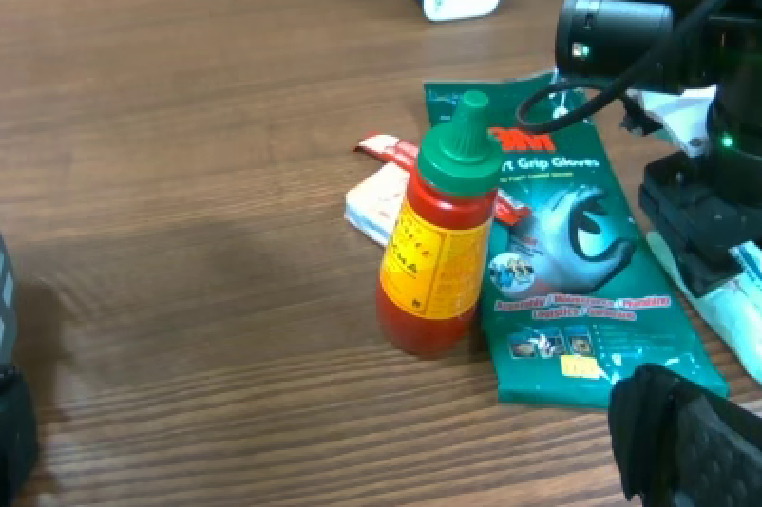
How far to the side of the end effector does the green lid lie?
Estimate: 59 millimeters to the right.
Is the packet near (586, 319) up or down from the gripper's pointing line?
You'd move down.
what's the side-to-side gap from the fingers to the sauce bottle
For the sauce bottle: 53 millimeters to the right.
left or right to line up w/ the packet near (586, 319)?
Right, I think.
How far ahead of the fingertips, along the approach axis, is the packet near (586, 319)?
Roughly 237 millimeters.
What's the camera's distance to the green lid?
287 millimeters or so.
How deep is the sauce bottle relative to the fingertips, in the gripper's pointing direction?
I'd say 200 millimeters.
